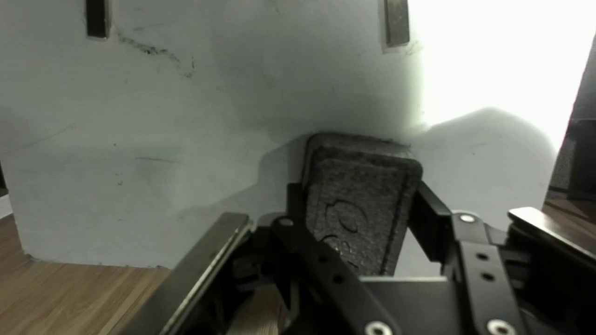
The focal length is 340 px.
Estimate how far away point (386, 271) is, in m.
0.155
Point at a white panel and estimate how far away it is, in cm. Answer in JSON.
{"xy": [186, 139], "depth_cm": 18.0}
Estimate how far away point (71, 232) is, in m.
0.202
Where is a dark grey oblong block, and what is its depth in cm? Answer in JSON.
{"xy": [358, 186], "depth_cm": 15.0}
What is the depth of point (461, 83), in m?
0.159
